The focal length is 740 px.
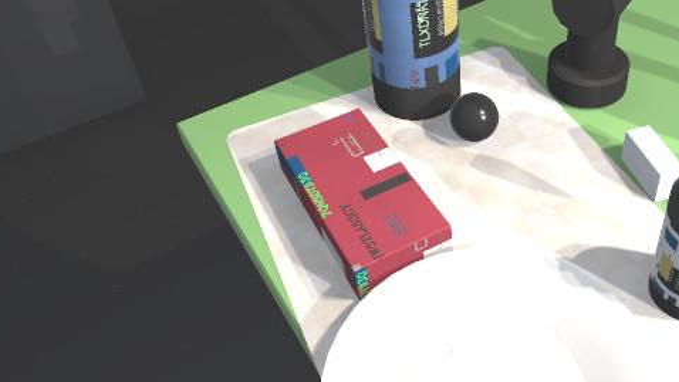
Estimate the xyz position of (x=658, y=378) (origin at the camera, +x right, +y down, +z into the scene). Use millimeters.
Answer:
(209, 123, 471)

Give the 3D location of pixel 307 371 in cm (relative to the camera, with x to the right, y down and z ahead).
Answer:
(-5.9, 36.1, 154.4)

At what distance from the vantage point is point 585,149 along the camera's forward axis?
0.651 m

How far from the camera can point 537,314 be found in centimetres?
53.5

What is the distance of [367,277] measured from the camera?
1.840 feet

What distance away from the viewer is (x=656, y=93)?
691 millimetres

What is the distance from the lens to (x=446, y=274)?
560mm

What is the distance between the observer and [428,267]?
0.562 meters

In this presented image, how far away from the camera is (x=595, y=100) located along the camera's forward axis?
0.675m

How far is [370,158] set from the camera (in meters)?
0.628

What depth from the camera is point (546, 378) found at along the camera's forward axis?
19.80 inches

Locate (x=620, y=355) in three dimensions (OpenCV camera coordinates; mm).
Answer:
(192, 113, 494)
